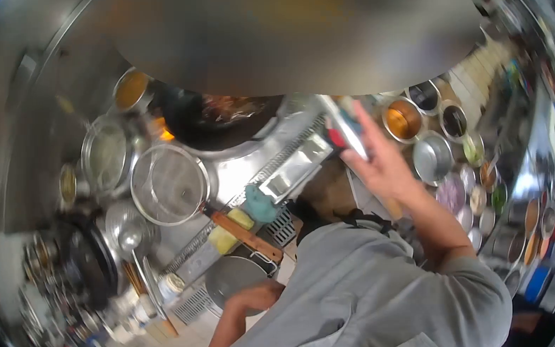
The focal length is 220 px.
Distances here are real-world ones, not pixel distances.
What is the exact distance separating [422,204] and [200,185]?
63.4 cm

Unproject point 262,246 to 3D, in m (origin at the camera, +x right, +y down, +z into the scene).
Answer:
(-0.045, 0.213, 0.609)

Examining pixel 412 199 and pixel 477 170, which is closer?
pixel 412 199

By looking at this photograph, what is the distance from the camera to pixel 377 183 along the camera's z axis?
29.9cm

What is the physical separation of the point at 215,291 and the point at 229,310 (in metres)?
0.584

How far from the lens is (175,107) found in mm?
658

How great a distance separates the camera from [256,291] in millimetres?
418

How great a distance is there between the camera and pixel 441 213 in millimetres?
297

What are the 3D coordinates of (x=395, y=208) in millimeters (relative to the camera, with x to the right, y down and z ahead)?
(214, 65, 352)

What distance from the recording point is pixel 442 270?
0.267m

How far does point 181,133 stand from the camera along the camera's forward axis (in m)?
0.668

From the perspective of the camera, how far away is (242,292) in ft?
1.371

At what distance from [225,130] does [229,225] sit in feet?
0.930

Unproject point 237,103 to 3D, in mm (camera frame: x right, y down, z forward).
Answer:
(-136, -236, 700)

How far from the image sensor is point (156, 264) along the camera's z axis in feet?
2.549

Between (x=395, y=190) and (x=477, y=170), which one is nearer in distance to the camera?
(x=395, y=190)

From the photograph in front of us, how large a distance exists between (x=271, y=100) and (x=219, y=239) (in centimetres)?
47.0

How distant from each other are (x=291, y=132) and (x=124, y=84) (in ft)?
2.430

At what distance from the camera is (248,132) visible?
1.926 feet

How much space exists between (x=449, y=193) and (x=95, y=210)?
152.6 centimetres
